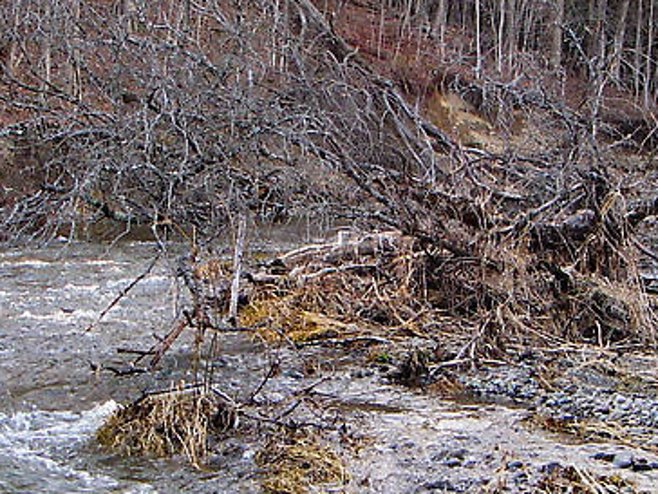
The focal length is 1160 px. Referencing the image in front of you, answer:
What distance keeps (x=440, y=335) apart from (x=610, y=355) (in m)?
1.45

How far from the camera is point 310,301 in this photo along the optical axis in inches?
432

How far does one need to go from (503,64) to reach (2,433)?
8277 millimetres

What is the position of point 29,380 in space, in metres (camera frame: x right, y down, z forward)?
(-2.25, 1.02, 8.91)

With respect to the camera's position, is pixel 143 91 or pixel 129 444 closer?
pixel 129 444

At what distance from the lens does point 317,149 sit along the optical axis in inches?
389

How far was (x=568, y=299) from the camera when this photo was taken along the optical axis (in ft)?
33.5

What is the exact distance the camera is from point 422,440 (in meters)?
7.25

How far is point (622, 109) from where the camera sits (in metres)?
18.8

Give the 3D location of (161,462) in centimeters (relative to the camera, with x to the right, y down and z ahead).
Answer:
(-98, 127, 686)

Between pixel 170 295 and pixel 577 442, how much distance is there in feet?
23.5

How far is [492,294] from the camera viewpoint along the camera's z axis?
1011cm

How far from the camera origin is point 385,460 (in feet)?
22.4

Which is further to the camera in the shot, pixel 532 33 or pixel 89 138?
pixel 532 33

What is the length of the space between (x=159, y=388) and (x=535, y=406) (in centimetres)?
282

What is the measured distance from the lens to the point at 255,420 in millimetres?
7354

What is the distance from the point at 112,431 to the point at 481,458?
2.28 meters

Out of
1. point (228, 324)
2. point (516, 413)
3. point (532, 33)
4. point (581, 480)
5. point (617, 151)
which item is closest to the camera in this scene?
point (581, 480)

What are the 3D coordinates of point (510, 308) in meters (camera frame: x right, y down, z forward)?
(1.59, 0.54, 10.03)

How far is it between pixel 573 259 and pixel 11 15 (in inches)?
200

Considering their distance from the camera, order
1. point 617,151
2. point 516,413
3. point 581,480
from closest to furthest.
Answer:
point 581,480
point 516,413
point 617,151

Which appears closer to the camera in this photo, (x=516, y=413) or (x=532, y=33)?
(x=516, y=413)

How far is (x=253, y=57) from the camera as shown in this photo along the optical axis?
379 inches
